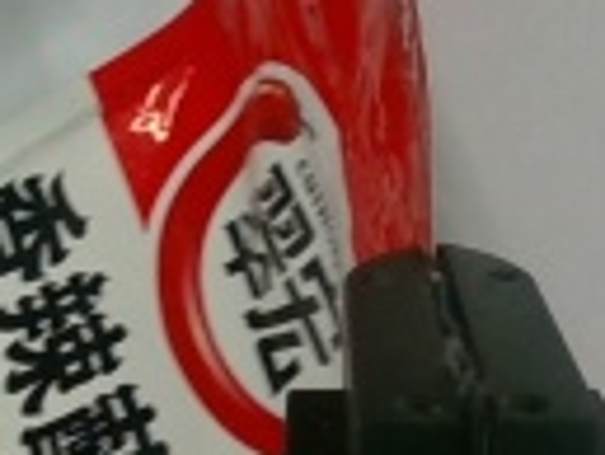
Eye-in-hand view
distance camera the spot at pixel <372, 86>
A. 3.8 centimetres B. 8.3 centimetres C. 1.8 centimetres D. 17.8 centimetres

D

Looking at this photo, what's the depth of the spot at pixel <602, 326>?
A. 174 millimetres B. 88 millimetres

A

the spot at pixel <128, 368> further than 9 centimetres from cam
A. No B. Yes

B

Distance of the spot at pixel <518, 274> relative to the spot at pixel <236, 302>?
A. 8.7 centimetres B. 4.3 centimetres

A

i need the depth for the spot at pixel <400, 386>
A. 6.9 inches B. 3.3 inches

B

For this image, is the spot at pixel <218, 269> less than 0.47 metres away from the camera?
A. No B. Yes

B

